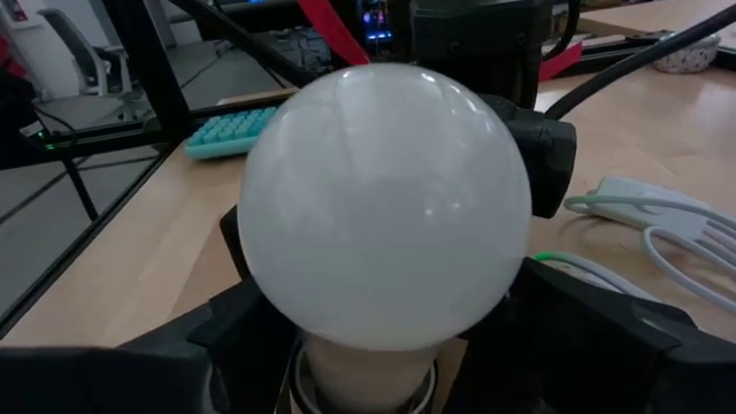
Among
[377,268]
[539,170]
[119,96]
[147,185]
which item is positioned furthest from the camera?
[119,96]

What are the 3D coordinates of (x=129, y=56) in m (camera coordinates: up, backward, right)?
(0.189, -0.461, -0.302)

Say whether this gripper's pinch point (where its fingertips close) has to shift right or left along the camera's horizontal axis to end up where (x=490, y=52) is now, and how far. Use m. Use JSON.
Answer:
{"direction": "right", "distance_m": 0.043}

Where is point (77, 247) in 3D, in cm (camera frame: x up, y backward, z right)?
(-3.6, -33.1, -26.4)

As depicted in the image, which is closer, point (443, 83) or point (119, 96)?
point (443, 83)

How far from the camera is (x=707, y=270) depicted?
0.708 feet

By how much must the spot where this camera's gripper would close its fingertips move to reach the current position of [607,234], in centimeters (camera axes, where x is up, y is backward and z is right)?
(0.1, -14.4, 15.1)

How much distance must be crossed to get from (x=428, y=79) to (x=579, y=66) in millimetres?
552

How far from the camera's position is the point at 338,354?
76mm

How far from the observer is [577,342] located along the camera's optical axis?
2.95 inches

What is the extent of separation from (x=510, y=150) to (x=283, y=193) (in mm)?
43

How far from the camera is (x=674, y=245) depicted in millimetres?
235

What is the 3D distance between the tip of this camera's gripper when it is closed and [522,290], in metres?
0.03

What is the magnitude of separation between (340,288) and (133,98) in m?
3.62

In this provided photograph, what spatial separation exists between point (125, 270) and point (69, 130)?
1.359 feet

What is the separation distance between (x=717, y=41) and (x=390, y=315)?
0.62m

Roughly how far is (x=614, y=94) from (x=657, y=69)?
0.364 feet

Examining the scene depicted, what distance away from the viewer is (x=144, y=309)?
0.838 ft

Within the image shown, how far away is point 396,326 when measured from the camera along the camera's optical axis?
0.06 metres

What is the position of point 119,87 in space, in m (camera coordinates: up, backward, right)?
(0.979, -3.003, -2.056)

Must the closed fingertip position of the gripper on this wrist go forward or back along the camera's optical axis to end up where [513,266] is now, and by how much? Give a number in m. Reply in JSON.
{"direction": "back", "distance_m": 0.041}

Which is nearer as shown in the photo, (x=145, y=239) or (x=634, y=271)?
(x=634, y=271)

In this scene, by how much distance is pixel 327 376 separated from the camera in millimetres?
92

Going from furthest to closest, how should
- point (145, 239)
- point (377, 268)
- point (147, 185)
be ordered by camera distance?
1. point (147, 185)
2. point (145, 239)
3. point (377, 268)

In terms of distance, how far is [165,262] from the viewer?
0.30m

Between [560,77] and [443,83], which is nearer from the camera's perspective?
[443,83]

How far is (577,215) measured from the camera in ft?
0.90
